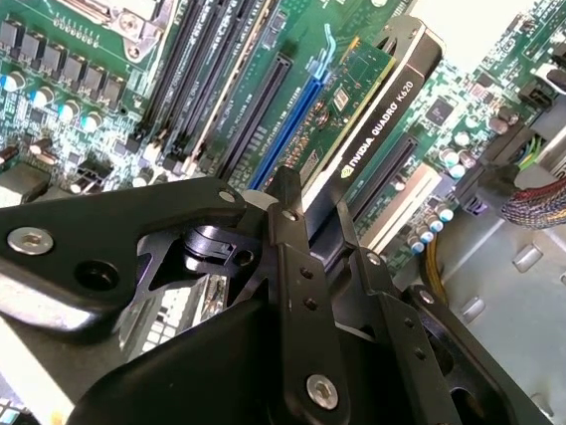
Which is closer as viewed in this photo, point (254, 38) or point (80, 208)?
point (80, 208)

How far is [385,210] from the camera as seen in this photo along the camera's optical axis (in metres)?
0.238

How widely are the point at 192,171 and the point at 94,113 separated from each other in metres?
0.059

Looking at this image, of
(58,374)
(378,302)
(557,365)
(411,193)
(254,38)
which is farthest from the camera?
(411,193)

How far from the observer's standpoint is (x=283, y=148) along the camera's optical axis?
218 mm

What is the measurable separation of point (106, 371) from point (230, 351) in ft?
0.067

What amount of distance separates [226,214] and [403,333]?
0.174 ft

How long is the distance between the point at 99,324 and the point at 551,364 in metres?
0.172

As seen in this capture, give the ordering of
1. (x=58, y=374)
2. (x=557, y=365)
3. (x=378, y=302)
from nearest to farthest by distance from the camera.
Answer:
(x=58, y=374) → (x=378, y=302) → (x=557, y=365)

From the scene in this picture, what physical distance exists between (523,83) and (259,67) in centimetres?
13.9

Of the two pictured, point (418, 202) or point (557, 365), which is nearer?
point (557, 365)

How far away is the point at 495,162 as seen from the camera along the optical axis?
0.207 m

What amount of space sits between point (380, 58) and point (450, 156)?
10.6 centimetres

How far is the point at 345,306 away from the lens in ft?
0.375

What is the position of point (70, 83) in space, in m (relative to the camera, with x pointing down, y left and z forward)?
(-0.068, 0.111, 0.207)

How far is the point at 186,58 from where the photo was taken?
20.0cm

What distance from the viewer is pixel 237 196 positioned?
0.115 metres

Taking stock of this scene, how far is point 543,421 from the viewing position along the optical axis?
0.275ft

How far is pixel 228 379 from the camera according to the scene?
66 millimetres

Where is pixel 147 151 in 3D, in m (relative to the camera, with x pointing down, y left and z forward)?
(-0.032, 0.071, 0.207)

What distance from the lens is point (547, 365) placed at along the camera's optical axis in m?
0.157

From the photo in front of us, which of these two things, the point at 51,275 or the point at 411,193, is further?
the point at 411,193

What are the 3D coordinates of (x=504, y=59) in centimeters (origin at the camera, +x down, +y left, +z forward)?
(-7.9, -11.4, 19.8)
